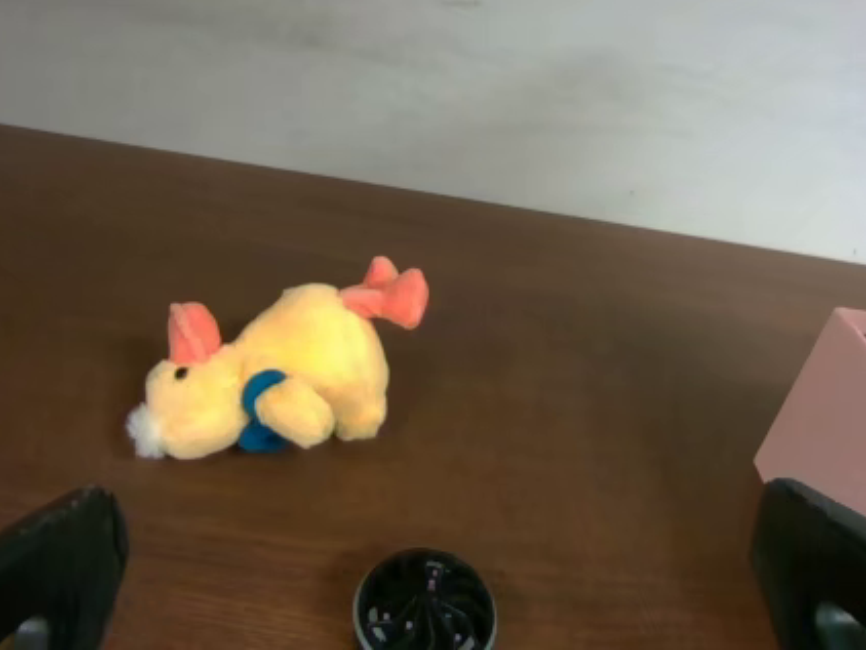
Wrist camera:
Q1. Reading the image from its left edge, does the black disc come later than the yellow plush toy?
A1. yes

Q2. Sweeping a sheet leftward across the whole view, which ends up covered first: the yellow plush toy or the black disc?
A2. the black disc

Q3. Which has less clearance from the photo's bottom edge, the yellow plush toy or the black disc?
A3. the black disc

Q4. If the gripper ignored the item closer to the image's top edge, which of the yellow plush toy or the black disc would it pick?
A4. the black disc

